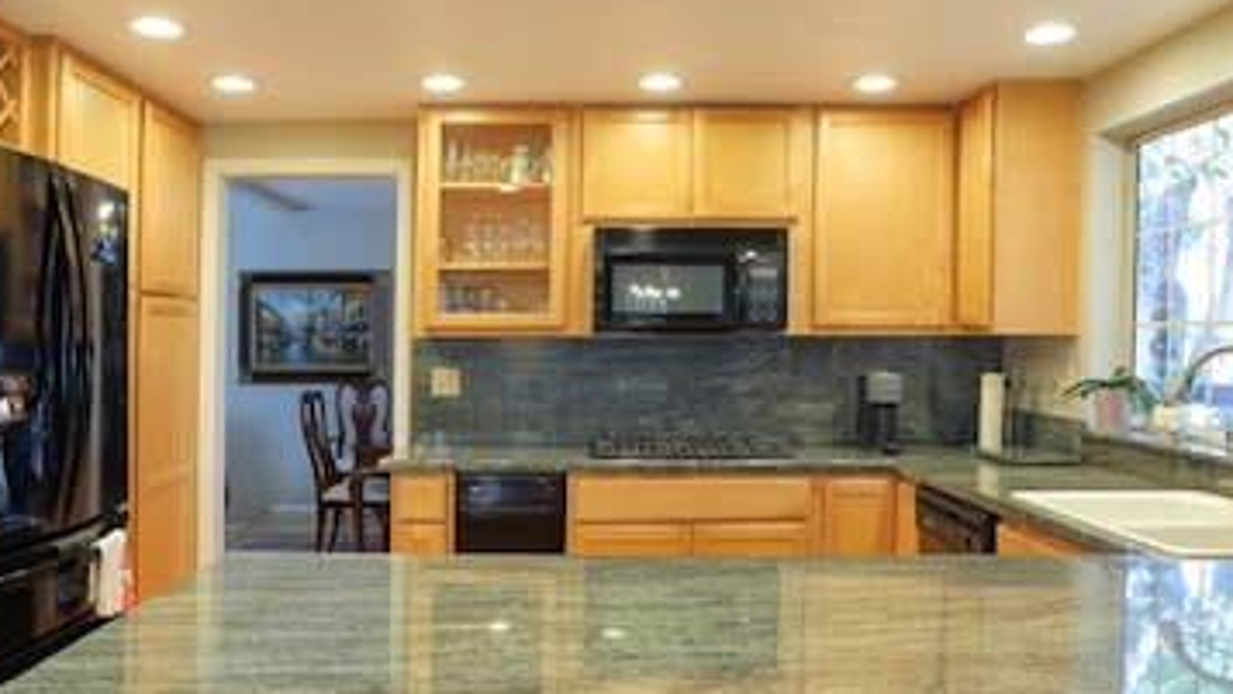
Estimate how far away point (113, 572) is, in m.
2.518
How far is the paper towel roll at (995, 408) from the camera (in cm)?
359.1
